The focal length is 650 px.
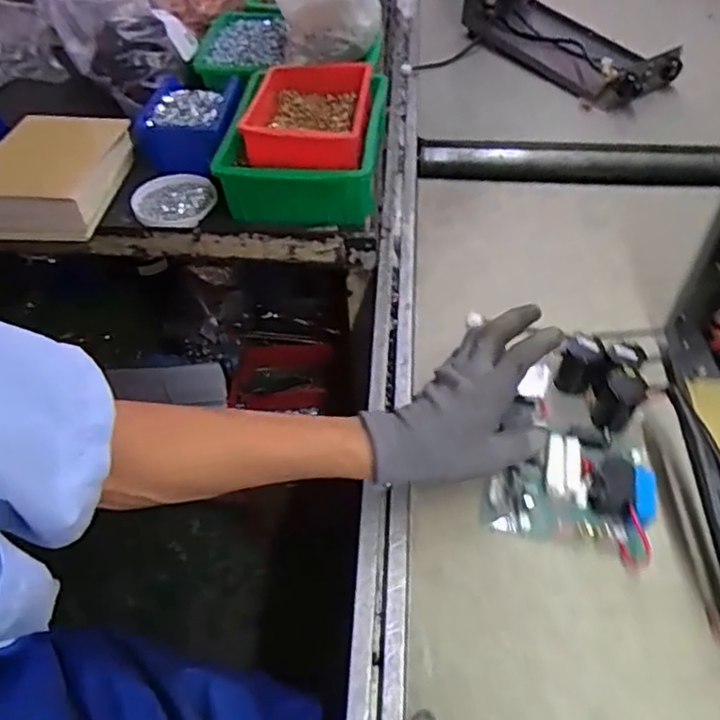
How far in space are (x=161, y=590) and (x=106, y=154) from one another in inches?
30.45

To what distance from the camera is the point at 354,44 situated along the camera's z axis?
854mm

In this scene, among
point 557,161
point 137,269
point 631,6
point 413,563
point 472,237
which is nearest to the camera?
point 413,563

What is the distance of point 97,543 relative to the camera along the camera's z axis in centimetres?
117.5

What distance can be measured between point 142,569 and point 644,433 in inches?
37.90

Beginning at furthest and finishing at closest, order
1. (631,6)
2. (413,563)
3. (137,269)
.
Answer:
1. (631,6)
2. (137,269)
3. (413,563)

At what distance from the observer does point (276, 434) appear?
47.8 cm

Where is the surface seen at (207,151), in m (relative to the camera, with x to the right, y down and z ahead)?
(-0.183, -0.249, 0.810)

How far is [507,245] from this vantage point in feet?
2.573

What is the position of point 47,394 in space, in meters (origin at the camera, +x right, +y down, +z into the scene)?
(-0.181, 0.021, 0.384)

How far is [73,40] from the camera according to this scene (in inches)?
35.03

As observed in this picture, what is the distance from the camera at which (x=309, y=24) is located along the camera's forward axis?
831mm

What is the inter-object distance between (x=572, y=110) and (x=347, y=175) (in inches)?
17.88

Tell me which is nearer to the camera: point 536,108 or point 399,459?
point 399,459

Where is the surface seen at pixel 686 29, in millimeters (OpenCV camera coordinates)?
(635, -638, 1288)

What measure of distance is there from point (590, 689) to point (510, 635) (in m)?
0.063

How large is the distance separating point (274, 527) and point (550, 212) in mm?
781

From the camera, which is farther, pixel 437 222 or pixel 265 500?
pixel 265 500

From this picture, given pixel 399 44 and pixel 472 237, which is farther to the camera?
pixel 399 44

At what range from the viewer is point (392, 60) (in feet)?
3.457

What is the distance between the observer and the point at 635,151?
35.83 inches

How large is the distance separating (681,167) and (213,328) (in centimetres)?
74.6

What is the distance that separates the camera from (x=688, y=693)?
0.431 metres
